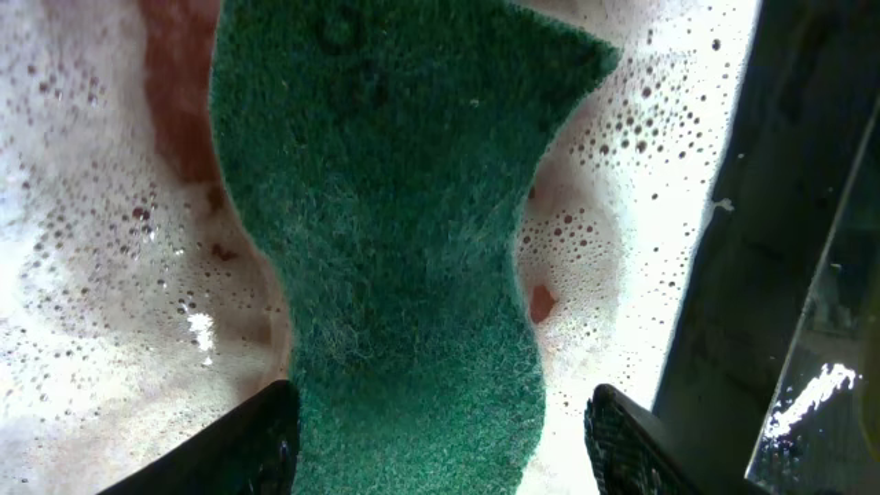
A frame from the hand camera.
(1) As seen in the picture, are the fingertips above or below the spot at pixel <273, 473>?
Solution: above
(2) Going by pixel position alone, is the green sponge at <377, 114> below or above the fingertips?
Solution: above
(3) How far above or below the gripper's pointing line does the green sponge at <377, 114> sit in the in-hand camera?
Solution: up 5.9 centimetres
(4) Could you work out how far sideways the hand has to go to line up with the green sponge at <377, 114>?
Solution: left 1.0 centimetres
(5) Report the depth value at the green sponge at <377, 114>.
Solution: 7.6 centimetres
